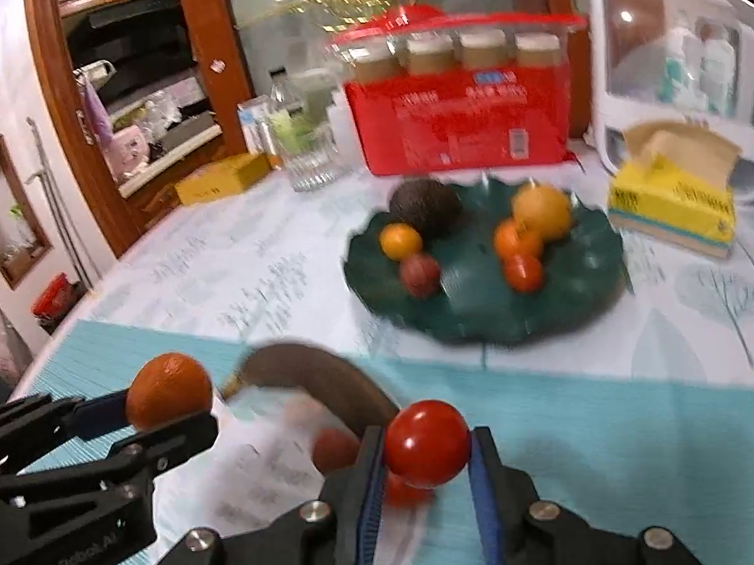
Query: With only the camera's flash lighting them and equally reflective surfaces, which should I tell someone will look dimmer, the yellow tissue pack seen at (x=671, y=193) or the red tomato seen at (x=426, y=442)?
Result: the yellow tissue pack
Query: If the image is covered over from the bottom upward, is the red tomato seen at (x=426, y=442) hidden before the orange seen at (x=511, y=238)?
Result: yes
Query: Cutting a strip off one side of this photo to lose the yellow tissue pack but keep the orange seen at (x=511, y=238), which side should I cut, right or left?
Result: right
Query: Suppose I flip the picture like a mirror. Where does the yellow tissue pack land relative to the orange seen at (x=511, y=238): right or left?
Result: left
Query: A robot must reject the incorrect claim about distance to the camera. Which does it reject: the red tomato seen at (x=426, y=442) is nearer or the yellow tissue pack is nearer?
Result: the yellow tissue pack is nearer
